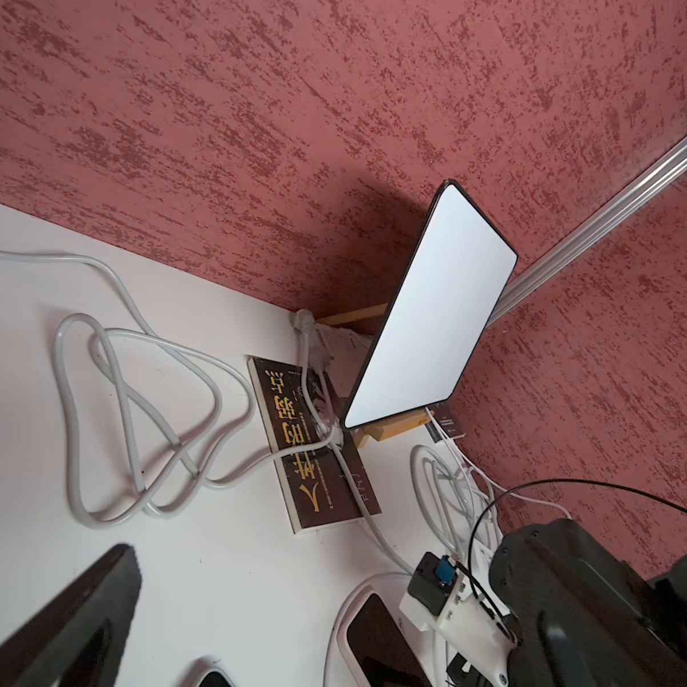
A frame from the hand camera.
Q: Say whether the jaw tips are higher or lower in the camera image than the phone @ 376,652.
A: Higher
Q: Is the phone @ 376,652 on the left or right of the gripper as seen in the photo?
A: Right
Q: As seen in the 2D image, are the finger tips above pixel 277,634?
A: Yes
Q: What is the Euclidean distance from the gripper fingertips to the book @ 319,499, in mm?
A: 361 mm
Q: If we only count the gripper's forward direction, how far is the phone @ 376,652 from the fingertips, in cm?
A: 14.3 cm
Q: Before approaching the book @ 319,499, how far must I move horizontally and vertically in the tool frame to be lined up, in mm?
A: 6 mm left, 259 mm down
